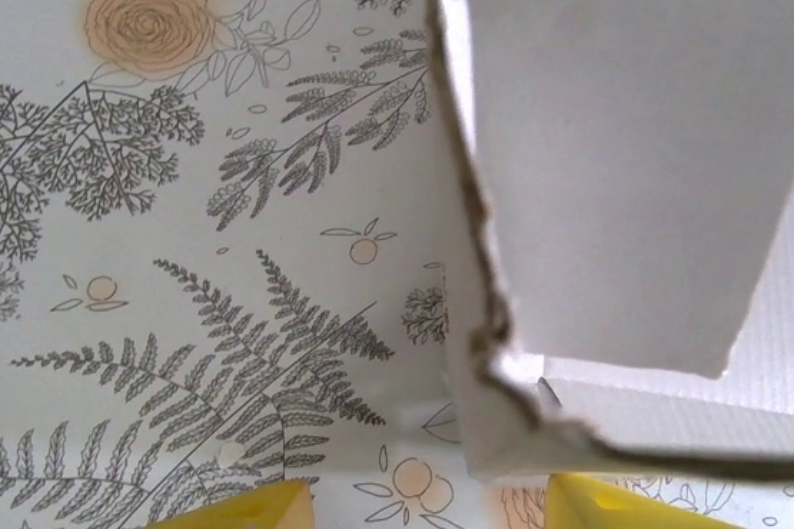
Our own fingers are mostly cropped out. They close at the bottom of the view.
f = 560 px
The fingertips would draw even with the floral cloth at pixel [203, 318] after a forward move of sixty-eight millimetres.
